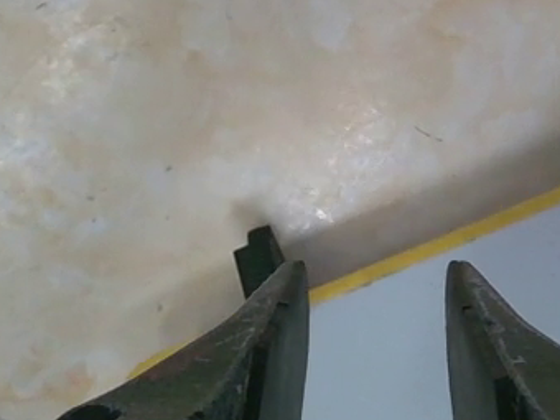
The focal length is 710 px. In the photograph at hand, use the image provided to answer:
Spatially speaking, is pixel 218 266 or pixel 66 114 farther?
pixel 218 266

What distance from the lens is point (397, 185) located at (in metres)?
0.264

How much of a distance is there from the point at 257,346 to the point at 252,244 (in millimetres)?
158

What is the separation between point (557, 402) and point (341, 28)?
0.620 ft

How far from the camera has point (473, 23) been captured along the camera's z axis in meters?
0.244

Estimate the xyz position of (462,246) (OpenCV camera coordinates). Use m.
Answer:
(0.065, 0.013, 0.249)

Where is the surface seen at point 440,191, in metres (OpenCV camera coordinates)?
(0.062, -0.007, 0.266)

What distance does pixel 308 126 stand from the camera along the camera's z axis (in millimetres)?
255

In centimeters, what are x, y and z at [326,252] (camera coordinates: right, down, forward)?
(1.9, 1.6, 27.3)

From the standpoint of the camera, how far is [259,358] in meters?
0.093

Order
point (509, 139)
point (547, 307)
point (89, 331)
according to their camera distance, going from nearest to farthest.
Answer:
point (547, 307)
point (509, 139)
point (89, 331)

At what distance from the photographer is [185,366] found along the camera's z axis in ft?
0.304

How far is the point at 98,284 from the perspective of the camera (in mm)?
273

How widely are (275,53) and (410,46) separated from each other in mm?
47

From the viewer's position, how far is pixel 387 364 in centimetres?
24.5

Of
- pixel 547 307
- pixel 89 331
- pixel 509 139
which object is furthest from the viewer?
pixel 89 331

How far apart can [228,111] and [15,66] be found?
69 millimetres

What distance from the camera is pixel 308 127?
0.255 m

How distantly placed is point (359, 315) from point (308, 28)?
0.101m

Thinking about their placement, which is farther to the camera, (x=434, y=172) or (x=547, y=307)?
(x=434, y=172)

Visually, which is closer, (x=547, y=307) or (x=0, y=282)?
(x=547, y=307)

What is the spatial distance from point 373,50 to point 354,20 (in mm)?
12

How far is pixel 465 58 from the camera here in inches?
9.77
